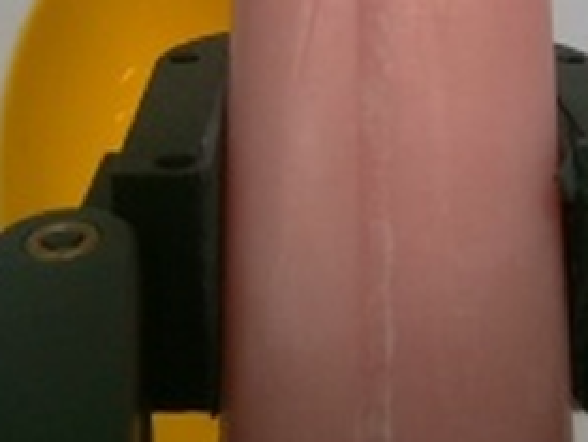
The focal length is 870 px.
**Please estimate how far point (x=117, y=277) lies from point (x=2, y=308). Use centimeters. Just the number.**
0.9

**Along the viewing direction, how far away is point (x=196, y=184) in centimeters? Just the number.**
7.8

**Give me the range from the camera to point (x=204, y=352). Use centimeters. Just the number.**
8.3

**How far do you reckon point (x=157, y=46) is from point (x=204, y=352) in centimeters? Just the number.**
9.9

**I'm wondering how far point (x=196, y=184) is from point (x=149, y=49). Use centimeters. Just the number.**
9.7

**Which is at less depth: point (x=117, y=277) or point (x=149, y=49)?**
point (x=117, y=277)

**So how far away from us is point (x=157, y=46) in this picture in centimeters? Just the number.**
16.8

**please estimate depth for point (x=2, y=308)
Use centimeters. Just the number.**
6.9

